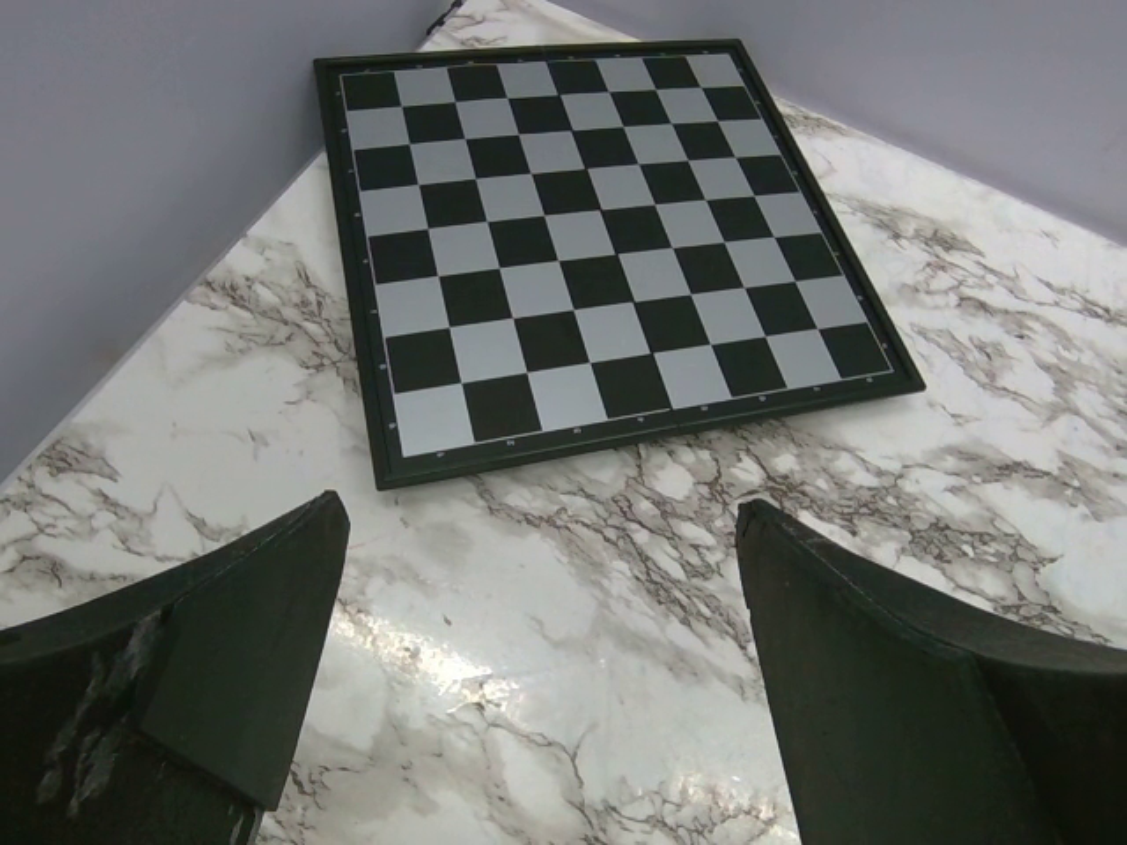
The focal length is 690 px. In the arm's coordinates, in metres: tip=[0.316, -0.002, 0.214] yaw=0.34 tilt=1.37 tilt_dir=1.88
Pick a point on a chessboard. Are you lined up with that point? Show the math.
Chessboard: pixel (596, 254)
Spot straight below the gripper: (489, 671)
Error right in the image ≈ 0.050 m
Error up in the image ≈ 0.236 m
Image right, in the arm's axes = (cos(yaw), sin(yaw)) = (cos(0.34), sin(0.34)) = (0.943, 0.333)
Image up, in the arm's axes = (-sin(yaw), cos(yaw)) = (-0.333, 0.943)
Move = error right × image right + error up × image up = 0.050 × (0.943, 0.333) + 0.236 × (-0.333, 0.943) = (-0.031, 0.239) m
Goal = tip + move = (0.316, -0.002) + (-0.031, 0.239) = (0.285, 0.237) m
Length of the move = √((-0.031)² + 0.239²) = 0.241 m
Lined up (within 0.02 m)? 0.241 ≥ 0.02, so no
